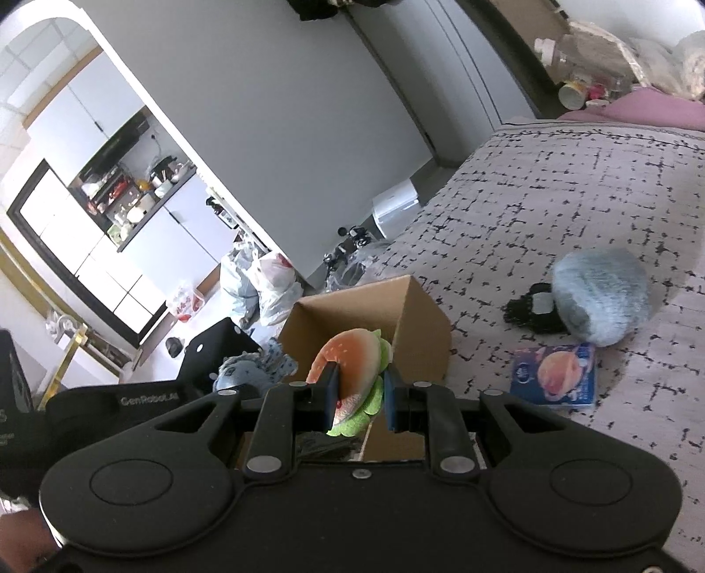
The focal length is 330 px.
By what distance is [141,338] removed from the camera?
243.3 centimetres

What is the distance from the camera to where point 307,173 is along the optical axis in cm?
123.2

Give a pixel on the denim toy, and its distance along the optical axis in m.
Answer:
(246, 374), 0.210 m

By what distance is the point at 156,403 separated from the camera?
117 millimetres

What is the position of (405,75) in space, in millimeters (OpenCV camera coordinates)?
(186, -927, 1192)

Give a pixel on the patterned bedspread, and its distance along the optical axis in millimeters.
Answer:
(573,184), 329 millimeters

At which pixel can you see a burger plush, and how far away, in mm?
(352,366), 129 mm

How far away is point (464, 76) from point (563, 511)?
1301mm

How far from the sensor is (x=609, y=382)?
186 mm

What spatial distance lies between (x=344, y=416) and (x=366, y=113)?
1405 mm

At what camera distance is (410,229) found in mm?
464

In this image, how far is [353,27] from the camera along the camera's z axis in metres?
1.093

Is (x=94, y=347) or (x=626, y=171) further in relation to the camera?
(x=94, y=347)

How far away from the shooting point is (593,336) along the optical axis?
0.634ft

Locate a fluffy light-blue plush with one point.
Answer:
(599, 299)

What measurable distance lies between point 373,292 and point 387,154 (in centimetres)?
125.0

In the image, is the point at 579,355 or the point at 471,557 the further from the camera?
the point at 579,355

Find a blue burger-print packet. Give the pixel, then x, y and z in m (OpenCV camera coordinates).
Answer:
[554, 374], at (0.140, 0.061, 0.204)

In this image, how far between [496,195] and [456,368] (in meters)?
0.249

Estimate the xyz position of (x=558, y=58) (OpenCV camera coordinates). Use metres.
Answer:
(0.390, -0.462, 0.441)

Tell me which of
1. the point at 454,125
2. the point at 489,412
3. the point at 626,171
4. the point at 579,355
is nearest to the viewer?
the point at 489,412

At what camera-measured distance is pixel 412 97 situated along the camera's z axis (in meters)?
1.284
